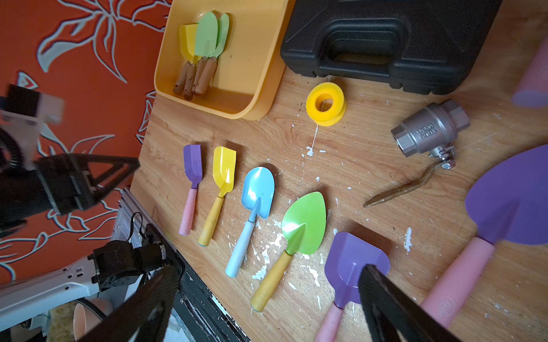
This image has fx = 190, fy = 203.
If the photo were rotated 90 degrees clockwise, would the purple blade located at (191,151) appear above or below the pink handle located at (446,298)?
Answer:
Above.
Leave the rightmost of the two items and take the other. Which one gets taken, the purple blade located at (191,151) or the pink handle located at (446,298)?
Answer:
The purple blade.
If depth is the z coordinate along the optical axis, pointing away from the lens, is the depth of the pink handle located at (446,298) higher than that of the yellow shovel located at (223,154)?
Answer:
No.
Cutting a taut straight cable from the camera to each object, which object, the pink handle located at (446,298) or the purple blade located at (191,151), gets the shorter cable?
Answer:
The pink handle.
